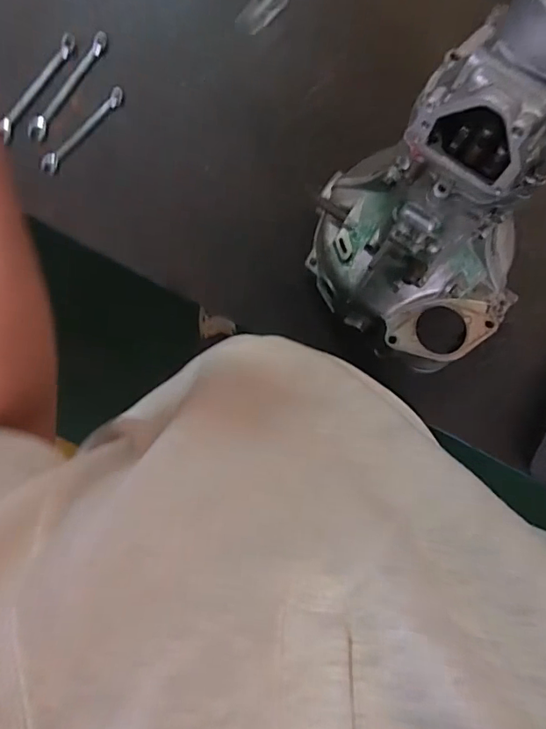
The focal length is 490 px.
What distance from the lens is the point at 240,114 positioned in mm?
703

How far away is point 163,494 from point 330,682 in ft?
0.344

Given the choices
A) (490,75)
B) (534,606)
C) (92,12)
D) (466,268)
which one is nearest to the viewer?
(534,606)

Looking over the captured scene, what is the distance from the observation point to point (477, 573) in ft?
0.680

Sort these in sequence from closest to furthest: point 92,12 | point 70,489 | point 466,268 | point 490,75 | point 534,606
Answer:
1. point 534,606
2. point 70,489
3. point 490,75
4. point 466,268
5. point 92,12

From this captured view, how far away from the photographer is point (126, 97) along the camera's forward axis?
2.308 ft

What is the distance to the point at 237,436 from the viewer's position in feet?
0.918

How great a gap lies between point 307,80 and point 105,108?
0.972ft

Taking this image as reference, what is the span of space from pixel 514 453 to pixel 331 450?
1.980 ft

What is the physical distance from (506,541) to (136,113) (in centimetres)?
72.4

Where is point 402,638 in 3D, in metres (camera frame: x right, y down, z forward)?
(0.046, 0.097, 0.172)

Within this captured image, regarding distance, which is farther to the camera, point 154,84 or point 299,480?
point 154,84

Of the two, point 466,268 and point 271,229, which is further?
point 271,229

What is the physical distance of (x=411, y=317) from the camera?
60.9 cm

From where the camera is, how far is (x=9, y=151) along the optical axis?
2.304ft

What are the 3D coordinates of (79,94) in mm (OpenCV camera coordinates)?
(-281, -392, 707)

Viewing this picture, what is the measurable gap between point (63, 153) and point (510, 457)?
2.679 feet

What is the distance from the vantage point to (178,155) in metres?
0.716

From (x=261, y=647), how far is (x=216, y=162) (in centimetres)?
67.9

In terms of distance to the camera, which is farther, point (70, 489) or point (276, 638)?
point (70, 489)

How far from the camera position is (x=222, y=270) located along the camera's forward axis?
0.726 metres

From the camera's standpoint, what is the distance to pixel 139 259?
742 mm

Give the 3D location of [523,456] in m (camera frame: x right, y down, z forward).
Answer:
(0.392, 0.143, 0.761)
